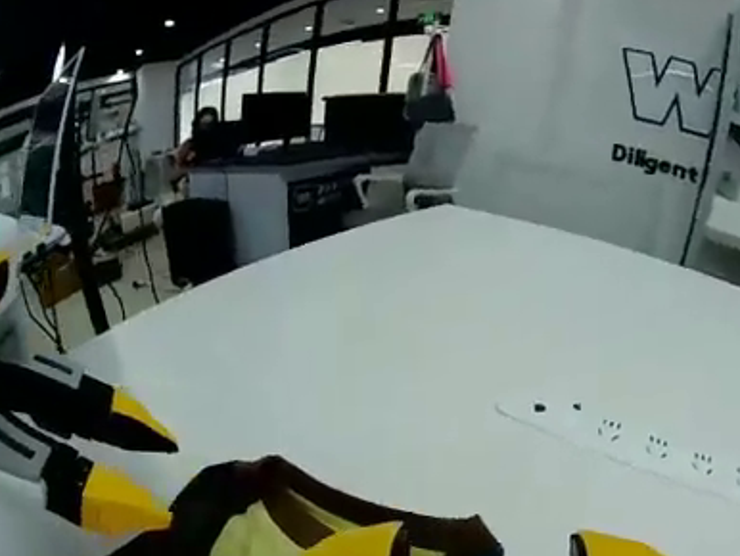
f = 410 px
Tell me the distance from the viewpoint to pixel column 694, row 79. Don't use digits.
One thousand five hundred thirty-four millimetres
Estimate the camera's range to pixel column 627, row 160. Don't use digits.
One thousand nine hundred forty-five millimetres
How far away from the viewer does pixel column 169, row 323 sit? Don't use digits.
Four hundred fifty-nine millimetres
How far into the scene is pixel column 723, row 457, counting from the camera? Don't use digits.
Two hundred four millimetres
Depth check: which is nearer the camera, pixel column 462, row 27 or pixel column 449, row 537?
Pixel column 449, row 537
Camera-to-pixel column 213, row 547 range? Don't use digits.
One hundred seventy millimetres
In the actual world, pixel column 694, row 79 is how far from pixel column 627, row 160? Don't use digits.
Six hundred eighty-two millimetres
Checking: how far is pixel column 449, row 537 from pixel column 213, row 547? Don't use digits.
One hundred twenty-seven millimetres
